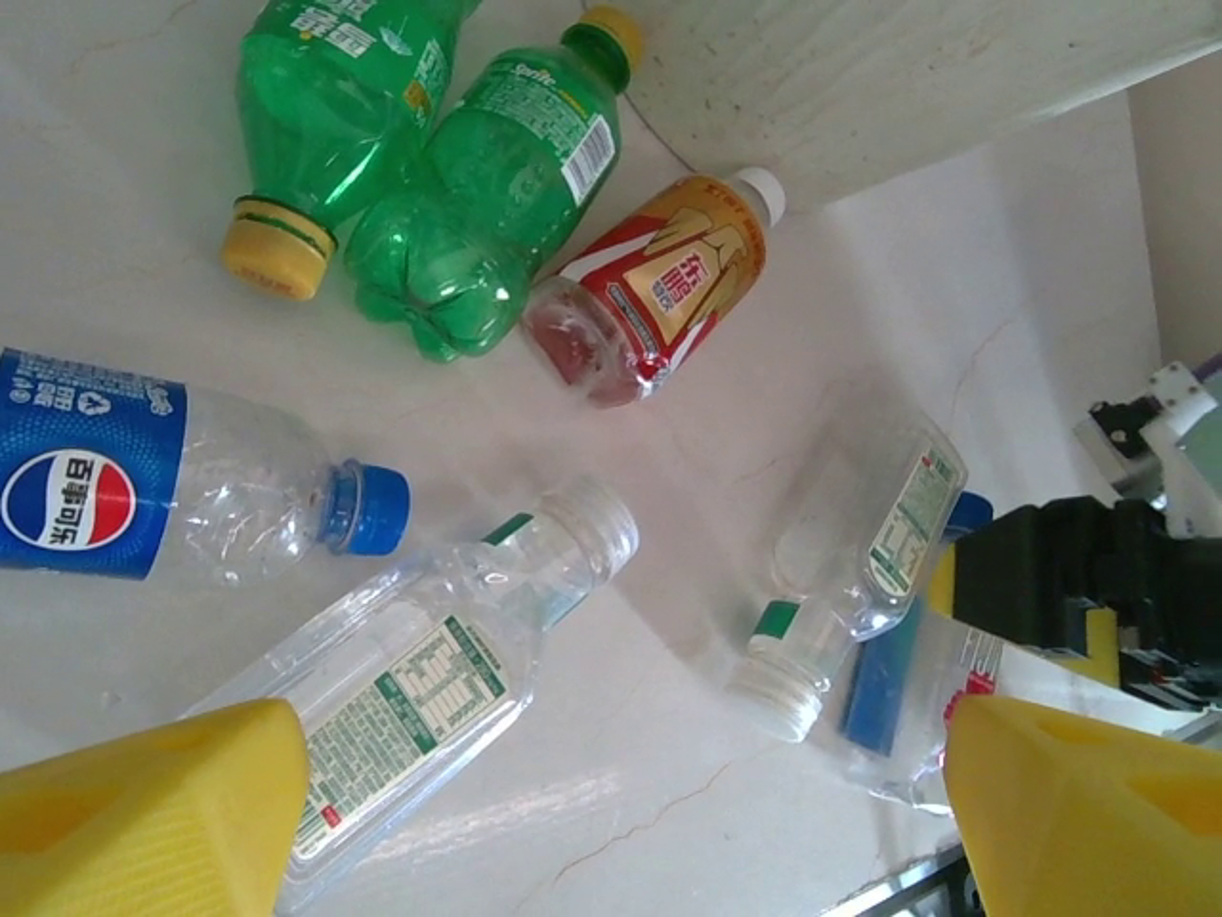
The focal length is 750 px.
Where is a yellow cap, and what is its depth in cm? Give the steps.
Location: (277, 249)
Edge pixels: (260, 289), (291, 211)
Size in the image = sqrt((291 - 260)^2 + (289 - 211)^2) = 84 px
Actual size ≈ 2.7 cm
Distance from the camera = focal length * actual size / size in the image = 750 * 2.7 / 84 = 24.1 cm
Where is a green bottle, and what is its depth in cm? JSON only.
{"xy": [340, 77], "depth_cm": 22.6}
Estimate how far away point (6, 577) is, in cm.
21.5
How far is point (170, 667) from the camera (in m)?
0.235
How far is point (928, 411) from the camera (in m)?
0.450
